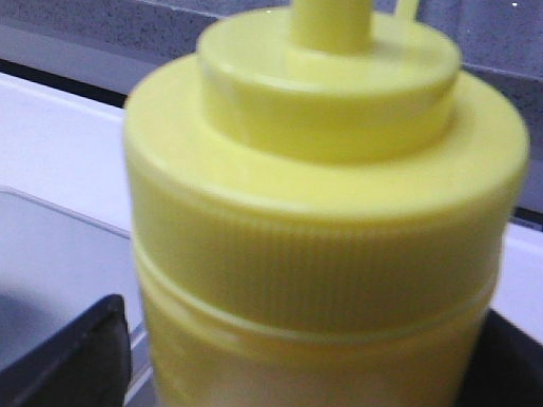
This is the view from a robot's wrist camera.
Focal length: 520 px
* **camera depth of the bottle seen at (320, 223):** 0.058 meters
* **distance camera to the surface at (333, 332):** 0.066 meters
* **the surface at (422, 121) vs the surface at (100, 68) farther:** The surface at (100, 68)
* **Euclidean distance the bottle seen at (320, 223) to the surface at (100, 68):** 0.416 meters
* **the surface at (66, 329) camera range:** 0.098 meters
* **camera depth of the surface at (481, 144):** 0.080 meters
